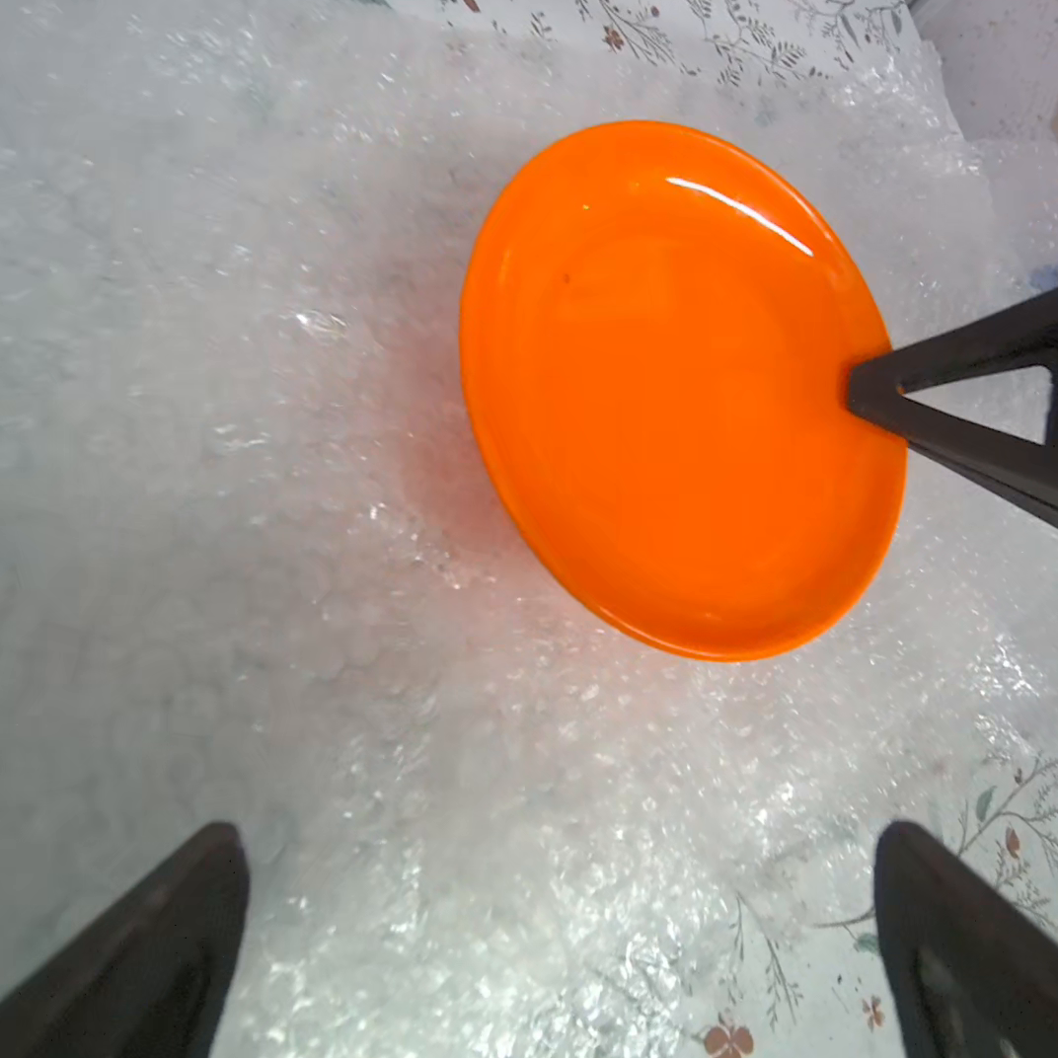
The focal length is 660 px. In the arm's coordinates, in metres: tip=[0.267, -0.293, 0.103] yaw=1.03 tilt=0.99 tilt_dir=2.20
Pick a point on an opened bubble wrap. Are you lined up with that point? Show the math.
Opened bubble wrap: pixel (77, 407)
Going straight down, the gripper lands at: (388, 825)
Offset right in the image ≈ -0.088 m
Offset up in the image ≈ 0.090 m
Image right, in the arm's axes = (cos(yaw), sin(yaw)) = (cos(1.03), sin(1.03)) = (0.515, 0.857)
Image up, in the arm's axes = (-sin(yaw), cos(yaw)) = (-0.857, 0.515)
Move = offset right × image right + offset up × image up = -0.088 × (0.515, 0.857) + 0.090 × (-0.857, 0.515) = (-0.122, -0.029) m
Goal = tip + move = (0.267, -0.293) + (-0.122, -0.029) = (0.145, -0.322) m
Length of the move = √((-0.122)² + (-0.029)²) = 0.125 m
Lined up (within 0.02 m)? 0.125 ≥ 0.02, so no
